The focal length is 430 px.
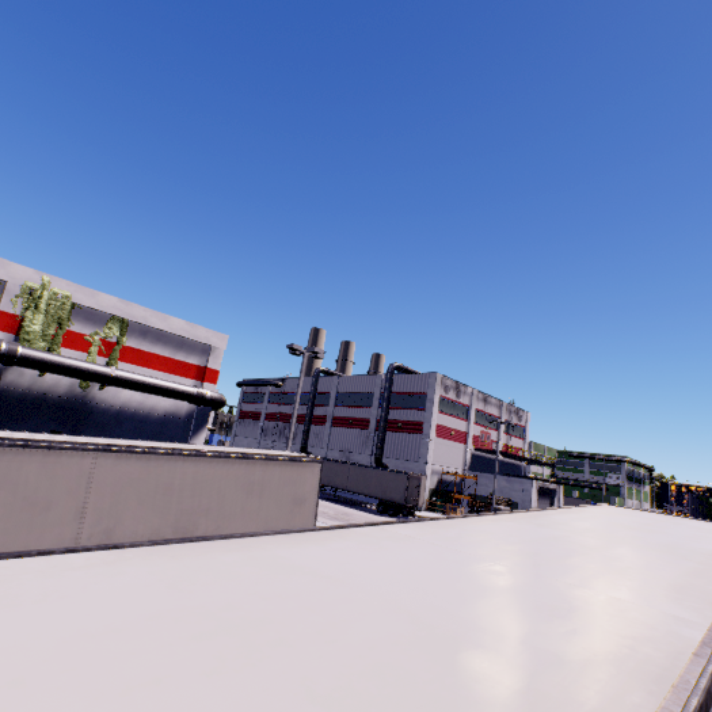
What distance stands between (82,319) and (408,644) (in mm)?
26504

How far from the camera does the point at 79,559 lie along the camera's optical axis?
2.38 meters

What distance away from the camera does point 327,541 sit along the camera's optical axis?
3430mm

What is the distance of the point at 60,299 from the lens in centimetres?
2244

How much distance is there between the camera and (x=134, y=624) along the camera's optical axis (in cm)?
171

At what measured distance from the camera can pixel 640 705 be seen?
155 centimetres

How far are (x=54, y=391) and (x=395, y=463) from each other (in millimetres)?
35316

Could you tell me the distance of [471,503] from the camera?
4830cm

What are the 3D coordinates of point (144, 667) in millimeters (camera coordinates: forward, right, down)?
(1421, -712, 1055)

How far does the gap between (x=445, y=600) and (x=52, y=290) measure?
26.0 metres

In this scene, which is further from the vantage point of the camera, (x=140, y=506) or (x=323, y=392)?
(x=323, y=392)

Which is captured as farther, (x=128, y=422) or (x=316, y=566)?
(x=128, y=422)

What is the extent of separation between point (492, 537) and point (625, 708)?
9.66 feet

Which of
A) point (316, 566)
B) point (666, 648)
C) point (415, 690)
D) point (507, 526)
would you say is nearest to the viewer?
point (415, 690)

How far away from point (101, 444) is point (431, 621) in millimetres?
11215

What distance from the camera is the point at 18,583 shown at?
1968mm

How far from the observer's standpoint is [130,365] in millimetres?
24968

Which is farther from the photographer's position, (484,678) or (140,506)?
(140,506)

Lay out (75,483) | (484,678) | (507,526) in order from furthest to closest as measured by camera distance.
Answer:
1. (75,483)
2. (507,526)
3. (484,678)

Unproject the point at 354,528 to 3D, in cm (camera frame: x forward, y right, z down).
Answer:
(407, -1, 165)

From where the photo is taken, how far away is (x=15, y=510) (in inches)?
376

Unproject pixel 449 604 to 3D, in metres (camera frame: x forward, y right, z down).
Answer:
(2.35, 0.51, 1.37)

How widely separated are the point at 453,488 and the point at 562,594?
50.3 metres
